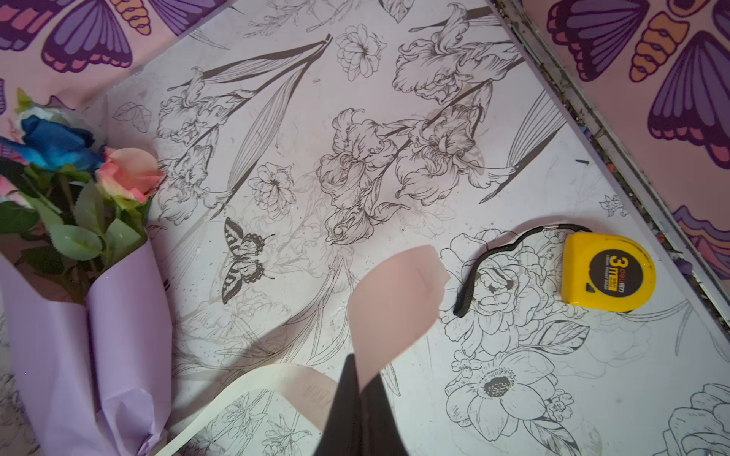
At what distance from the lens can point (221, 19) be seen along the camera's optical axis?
34.0 centimetres

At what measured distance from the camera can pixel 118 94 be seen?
35.9 centimetres

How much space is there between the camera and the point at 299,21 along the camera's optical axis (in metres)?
0.32

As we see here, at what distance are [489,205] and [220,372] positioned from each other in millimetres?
328

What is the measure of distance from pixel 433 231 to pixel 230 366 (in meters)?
0.26

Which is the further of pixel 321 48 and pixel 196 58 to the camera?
pixel 196 58

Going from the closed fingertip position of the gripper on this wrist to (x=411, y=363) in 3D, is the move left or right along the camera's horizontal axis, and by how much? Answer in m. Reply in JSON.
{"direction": "right", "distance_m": 0.052}

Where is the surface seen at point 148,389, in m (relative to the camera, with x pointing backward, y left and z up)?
(-0.242, 0.198, -0.148)

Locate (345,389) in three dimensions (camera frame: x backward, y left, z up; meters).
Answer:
(-0.075, 0.004, -0.046)

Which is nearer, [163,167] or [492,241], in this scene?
[492,241]

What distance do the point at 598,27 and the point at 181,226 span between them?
1.584 ft

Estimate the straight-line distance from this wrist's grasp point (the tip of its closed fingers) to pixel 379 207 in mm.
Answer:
189

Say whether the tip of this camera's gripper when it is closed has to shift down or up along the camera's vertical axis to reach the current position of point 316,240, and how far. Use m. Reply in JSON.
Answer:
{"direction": "up", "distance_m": 0.032}

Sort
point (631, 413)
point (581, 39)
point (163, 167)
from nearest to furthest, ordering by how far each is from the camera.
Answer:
point (631, 413) < point (581, 39) < point (163, 167)

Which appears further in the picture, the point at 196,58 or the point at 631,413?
the point at 196,58

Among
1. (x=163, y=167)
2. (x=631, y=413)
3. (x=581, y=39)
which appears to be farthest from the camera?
(x=163, y=167)

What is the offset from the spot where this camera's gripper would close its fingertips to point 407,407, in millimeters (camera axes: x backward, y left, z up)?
(-149, -48, -114)

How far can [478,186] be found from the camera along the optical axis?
0.25 m

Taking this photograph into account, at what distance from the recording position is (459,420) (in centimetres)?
23.4

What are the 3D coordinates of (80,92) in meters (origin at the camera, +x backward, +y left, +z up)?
(-0.377, 0.408, 0.179)

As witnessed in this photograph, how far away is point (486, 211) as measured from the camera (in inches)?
9.85

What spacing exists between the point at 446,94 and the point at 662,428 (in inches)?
12.81

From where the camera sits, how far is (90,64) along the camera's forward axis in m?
0.36

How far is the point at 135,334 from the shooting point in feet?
0.79

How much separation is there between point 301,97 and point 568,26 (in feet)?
0.97

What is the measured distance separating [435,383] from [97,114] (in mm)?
538

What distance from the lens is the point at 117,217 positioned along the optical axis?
0.957ft
